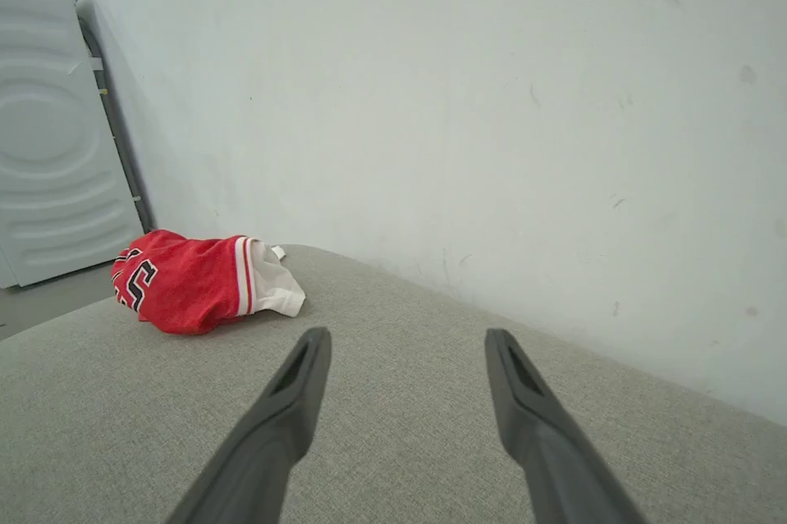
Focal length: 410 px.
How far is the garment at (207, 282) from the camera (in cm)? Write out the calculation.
True size ≈ 10.0 cm
Edge pixels: (204, 333), (211, 239)
Apparent size = √((211 - 204)² + (333 - 239)²) = 94 px
Depth = focal length · true size / apparent size = 410 · 10.0 / 94 = 43.6 cm
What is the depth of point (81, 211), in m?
1.416
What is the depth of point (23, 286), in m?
1.413
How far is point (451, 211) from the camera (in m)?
0.616
